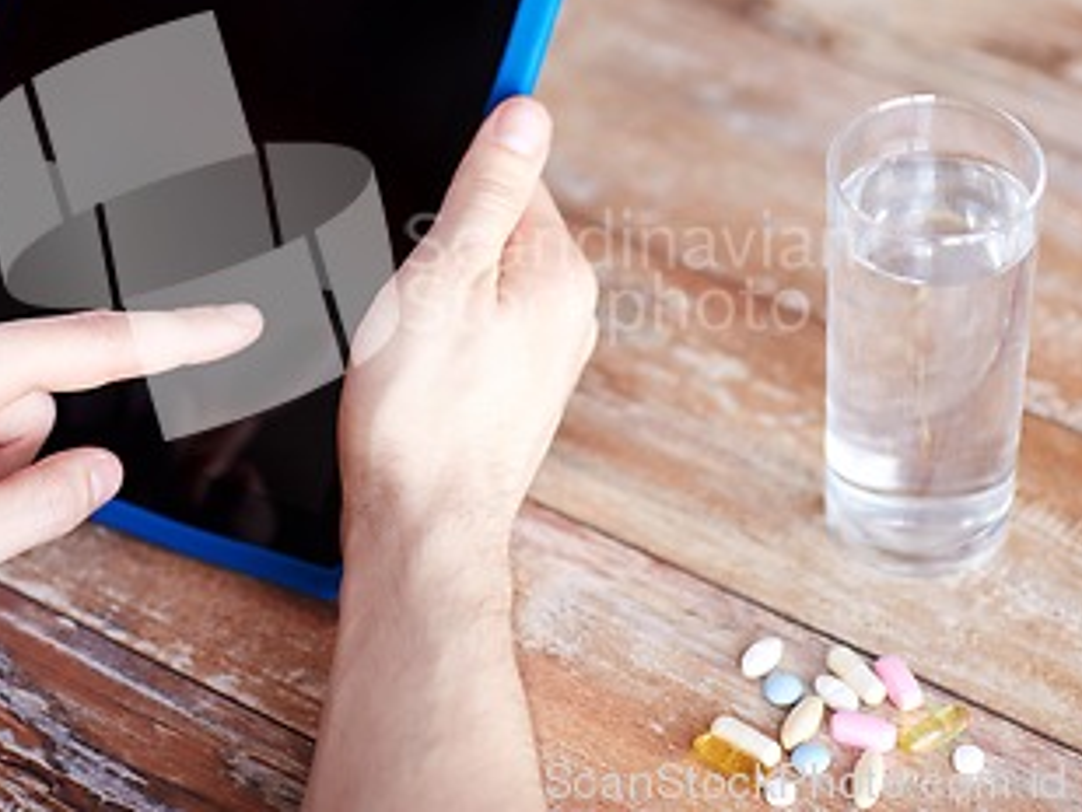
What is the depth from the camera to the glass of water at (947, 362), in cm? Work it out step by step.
Edge pixels: (932, 93), (929, 573)
Actual span across the line of sight ≈ 13.3 cm
Span in pixels = √((932 − 929)² + (573 − 93)²) = 480 px
Focal length ≈ 3800 px
Distance from the camera = focal length × actual span ÷ span in pixels = 3800 × 13.3 ÷ 480 = 105.3 cm
